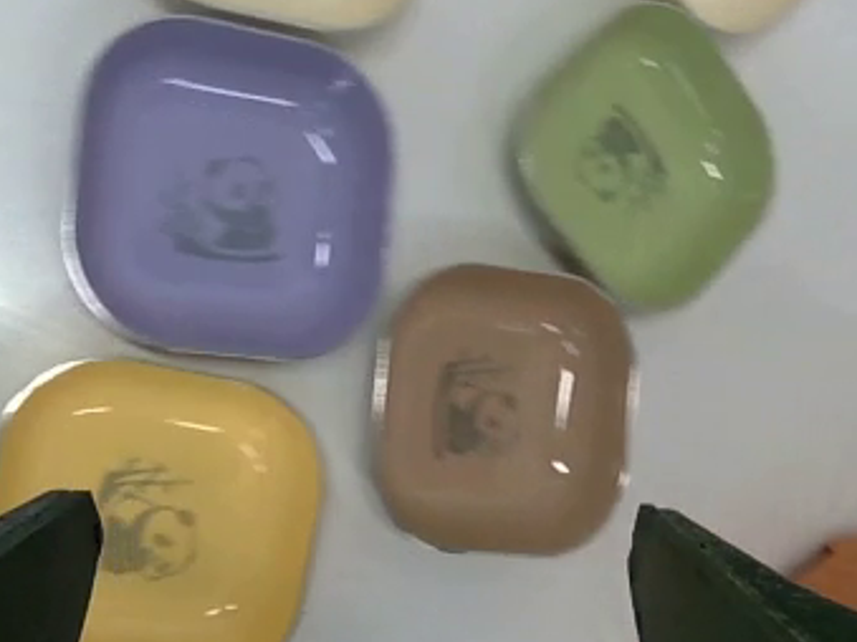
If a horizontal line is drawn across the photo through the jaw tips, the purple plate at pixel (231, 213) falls above it.
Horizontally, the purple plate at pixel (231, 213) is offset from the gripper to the left.
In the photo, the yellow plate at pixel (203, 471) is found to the left of the gripper.
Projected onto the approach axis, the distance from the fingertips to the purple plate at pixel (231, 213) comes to 28 centimeters.
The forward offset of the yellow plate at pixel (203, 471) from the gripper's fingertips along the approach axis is 19 centimeters.
